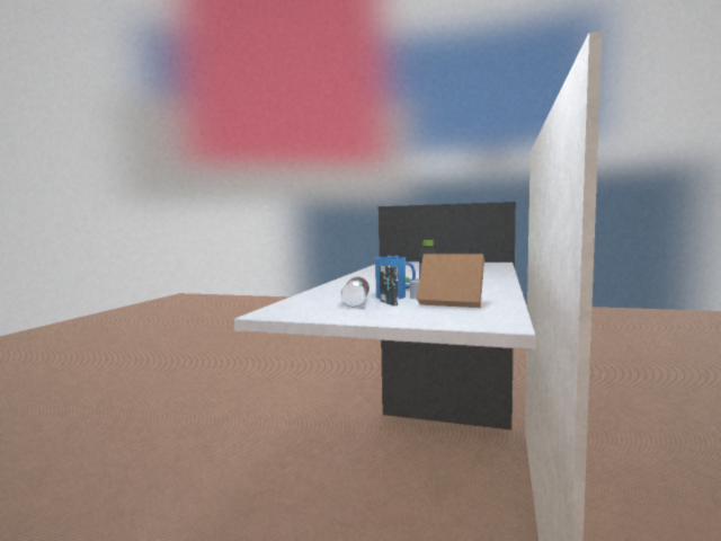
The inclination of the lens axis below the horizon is 7 degrees.
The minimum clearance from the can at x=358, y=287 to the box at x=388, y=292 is 3.2 centimetres.
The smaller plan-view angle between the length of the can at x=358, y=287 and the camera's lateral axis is 84 degrees.
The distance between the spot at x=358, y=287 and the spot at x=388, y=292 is 8.6 centimetres.
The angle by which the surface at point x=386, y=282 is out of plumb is 0 degrees.
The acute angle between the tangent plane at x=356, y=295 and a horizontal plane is 90 degrees.
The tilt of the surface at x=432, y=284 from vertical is 33 degrees.
